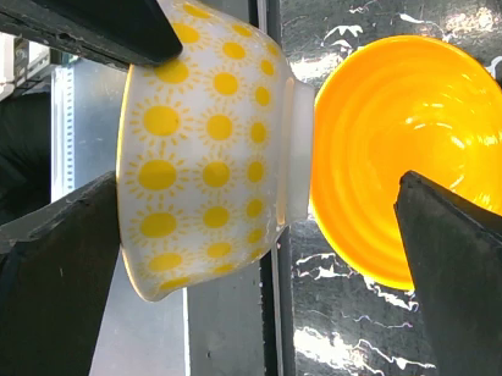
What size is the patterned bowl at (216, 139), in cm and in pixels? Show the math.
Actual span ≈ 9.0 cm
Opposite edges: (205, 280), (224, 13)
Span in the image = √((224 - 205)² + (280 - 13)²) = 268 px
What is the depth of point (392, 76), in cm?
26.9
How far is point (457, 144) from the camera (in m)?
0.26
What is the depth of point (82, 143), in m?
0.74
